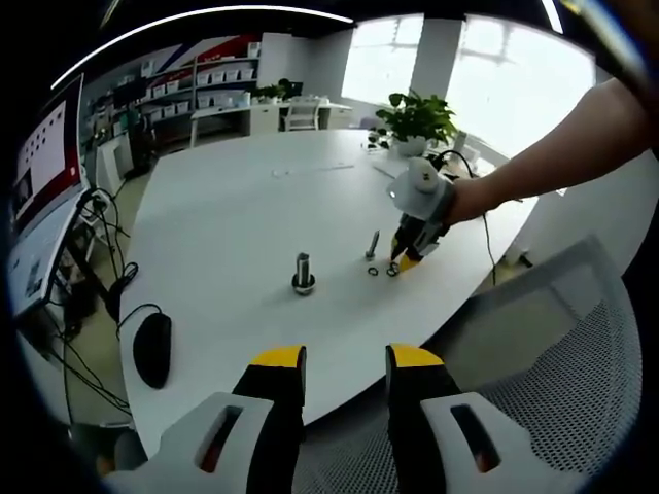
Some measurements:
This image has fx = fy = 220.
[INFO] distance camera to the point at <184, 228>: 0.39 m
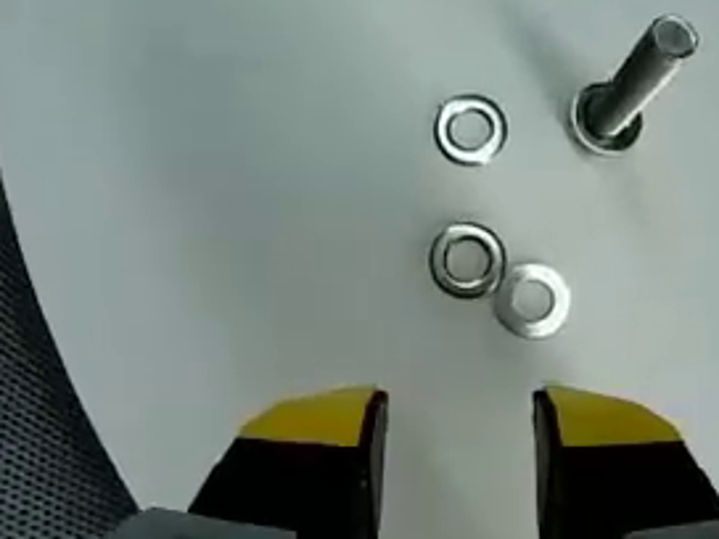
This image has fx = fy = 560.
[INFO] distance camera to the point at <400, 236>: 0.15 m
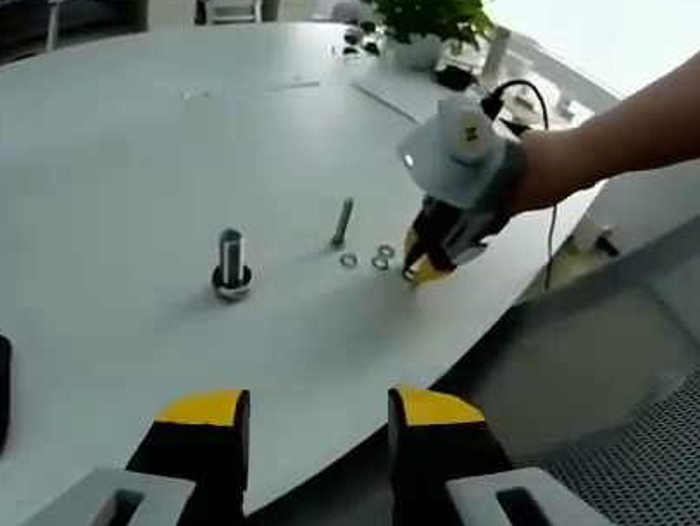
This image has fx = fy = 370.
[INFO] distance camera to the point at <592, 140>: 0.22 m
